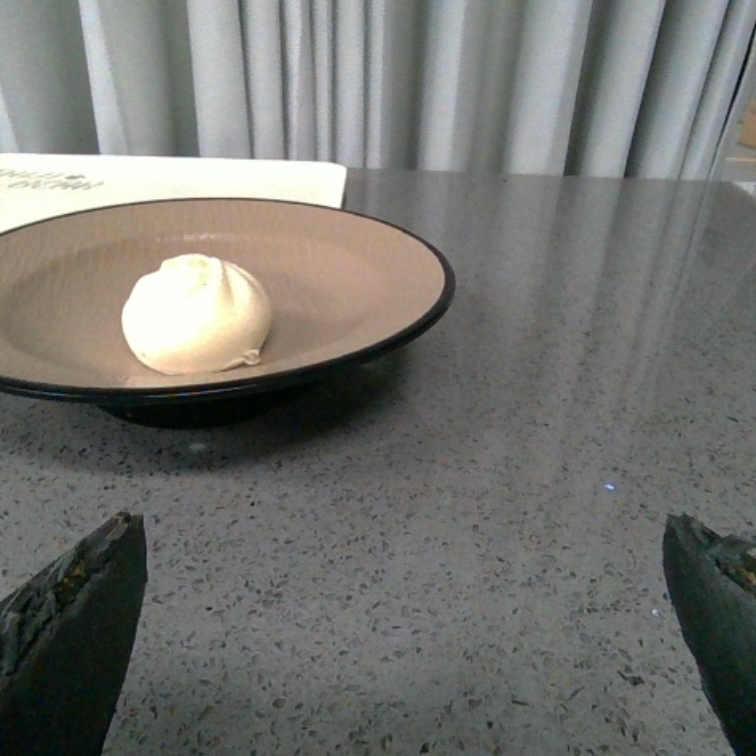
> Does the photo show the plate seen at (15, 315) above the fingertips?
Yes.
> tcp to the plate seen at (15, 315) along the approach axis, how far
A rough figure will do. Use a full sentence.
Moving straight along its axis, the tool tip reaches the level of the plate seen at (15, 315) after 17 centimeters.
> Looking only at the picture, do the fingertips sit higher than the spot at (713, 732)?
Yes.
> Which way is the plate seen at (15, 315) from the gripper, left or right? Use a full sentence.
Compared with the jaws, the plate seen at (15, 315) is off to the left.
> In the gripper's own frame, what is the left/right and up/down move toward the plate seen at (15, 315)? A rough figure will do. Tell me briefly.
It's 14 centimeters left and 3 centimeters down.
